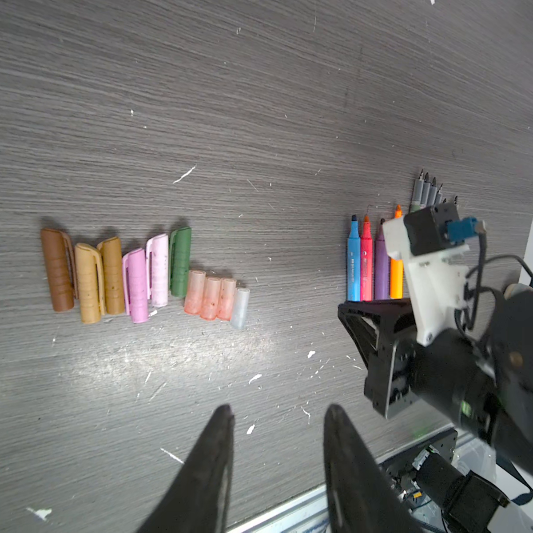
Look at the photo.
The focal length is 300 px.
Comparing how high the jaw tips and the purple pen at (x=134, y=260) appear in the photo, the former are lower.
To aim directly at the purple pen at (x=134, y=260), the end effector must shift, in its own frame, down.
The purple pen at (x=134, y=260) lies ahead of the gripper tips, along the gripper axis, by 0.153 metres.
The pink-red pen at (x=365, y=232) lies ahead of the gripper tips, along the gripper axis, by 0.275 metres.
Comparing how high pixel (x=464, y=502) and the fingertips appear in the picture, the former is lower.
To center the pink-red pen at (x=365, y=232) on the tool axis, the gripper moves 0.112 metres right and 0.052 metres down.
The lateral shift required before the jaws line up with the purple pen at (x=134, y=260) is 0.113 metres left.
